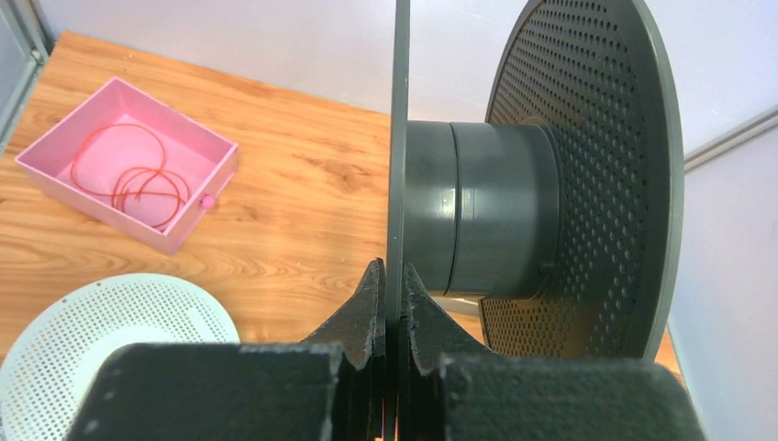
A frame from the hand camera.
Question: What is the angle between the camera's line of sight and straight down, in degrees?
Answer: about 33 degrees

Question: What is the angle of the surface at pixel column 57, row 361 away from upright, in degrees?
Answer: about 88 degrees

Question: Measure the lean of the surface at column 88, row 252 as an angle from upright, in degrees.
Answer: about 90 degrees

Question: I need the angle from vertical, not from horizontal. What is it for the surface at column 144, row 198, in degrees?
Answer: about 87 degrees

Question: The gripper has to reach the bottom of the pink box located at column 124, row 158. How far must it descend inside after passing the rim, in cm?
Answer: about 6.8cm

